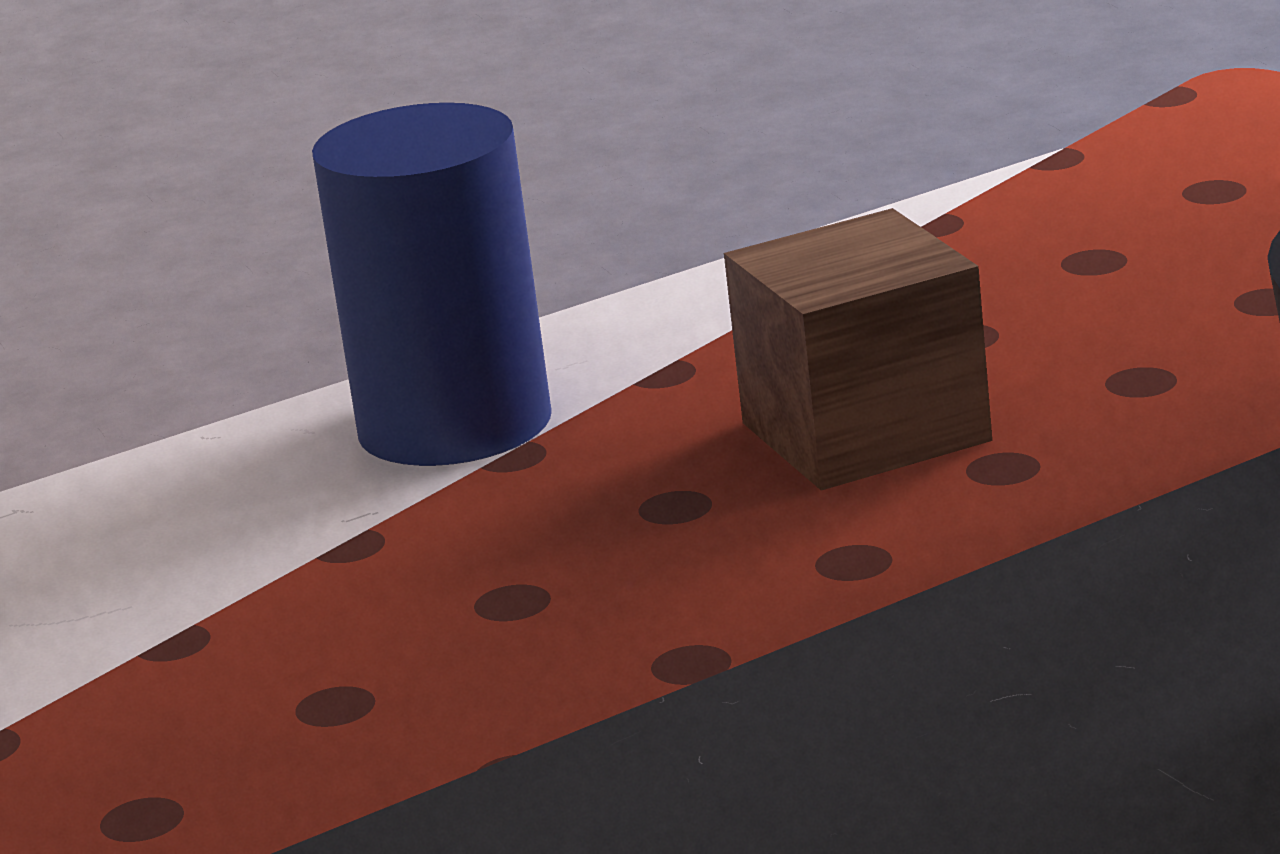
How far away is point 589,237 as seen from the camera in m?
3.398

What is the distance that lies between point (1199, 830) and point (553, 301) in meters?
2.637

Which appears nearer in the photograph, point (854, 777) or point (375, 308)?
point (854, 777)

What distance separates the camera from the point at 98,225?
3.571 metres

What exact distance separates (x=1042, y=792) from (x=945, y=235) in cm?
28.8

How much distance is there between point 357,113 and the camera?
3.781m

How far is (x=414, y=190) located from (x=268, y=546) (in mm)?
85

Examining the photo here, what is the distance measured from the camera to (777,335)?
0.803m

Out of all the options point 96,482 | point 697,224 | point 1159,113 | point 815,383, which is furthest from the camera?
point 697,224

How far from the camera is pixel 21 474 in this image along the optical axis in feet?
10.044

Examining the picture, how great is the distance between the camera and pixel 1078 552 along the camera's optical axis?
29.30 inches

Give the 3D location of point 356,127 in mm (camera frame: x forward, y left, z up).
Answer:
(841, 65, 69)

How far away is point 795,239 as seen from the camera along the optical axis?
0.823m

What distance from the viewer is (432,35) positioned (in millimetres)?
3982

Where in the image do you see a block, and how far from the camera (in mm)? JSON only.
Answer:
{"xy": [859, 347], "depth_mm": 793}

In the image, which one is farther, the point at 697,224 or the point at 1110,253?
the point at 697,224

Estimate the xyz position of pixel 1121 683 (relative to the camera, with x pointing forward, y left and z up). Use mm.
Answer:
(694, -91, -49)

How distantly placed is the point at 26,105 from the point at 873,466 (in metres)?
3.217
